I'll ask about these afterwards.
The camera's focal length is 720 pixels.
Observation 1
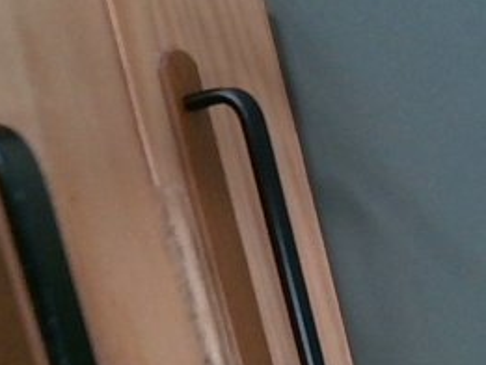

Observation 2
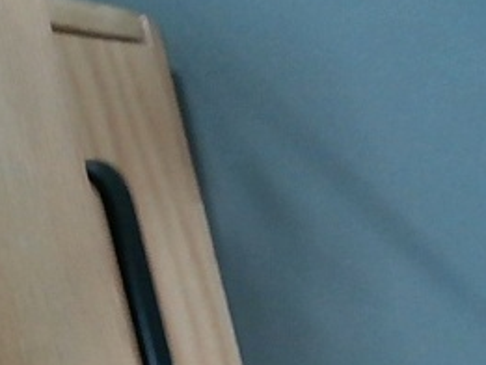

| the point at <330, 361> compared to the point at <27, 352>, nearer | The point at <27, 352> |
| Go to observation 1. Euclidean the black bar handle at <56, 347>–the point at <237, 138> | 19.5 centimetres |
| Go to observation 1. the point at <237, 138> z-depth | 35.8 centimetres |
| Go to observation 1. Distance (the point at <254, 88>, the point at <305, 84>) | 5.8 centimetres |
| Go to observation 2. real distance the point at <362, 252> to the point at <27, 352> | 20.9 centimetres |
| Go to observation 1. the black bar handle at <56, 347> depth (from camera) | 17.8 centimetres |
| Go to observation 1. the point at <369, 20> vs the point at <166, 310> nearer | The point at <166, 310> |
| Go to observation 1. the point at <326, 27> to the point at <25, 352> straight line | 28.5 centimetres |
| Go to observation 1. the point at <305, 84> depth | 43.6 centimetres |
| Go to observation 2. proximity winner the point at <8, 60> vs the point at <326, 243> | The point at <8, 60> |
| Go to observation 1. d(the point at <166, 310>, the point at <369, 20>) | 22.2 centimetres |
